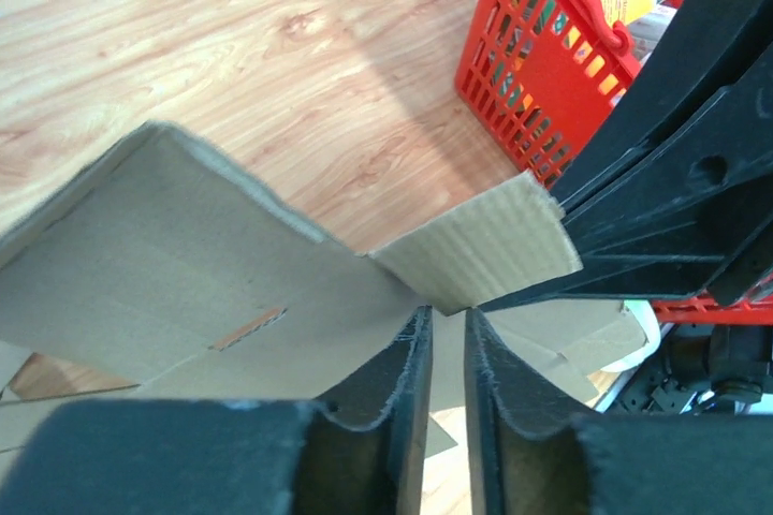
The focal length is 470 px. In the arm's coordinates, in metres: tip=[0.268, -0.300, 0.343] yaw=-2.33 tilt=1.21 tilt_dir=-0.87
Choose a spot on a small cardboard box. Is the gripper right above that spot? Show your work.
Small cardboard box: pixel (166, 281)
Going straight down, the gripper lands at: (347, 377)
Gap right in the image: about -0.077 m
Gap up in the image: about 0.000 m
Image right, in the arm's axes = (cos(yaw), sin(yaw)) = (cos(-2.33), sin(-2.33)) = (-0.688, -0.725)
Image up, in the arm's axes = (-sin(yaw), cos(yaw)) = (0.725, -0.688)
Move = gap right * image right + gap up * image up = -0.077 * (-0.688, -0.725) + 0.000 * (0.725, -0.688) = (0.053, 0.056) m
Target = tip + move = (0.268, -0.300) + (0.053, 0.056) = (0.321, -0.244) m
Distance to move = sqrt(0.053^2 + 0.056^2) = 0.077 m
Lined up (within 0.02 m)? 0.077 >= 0.02, so no
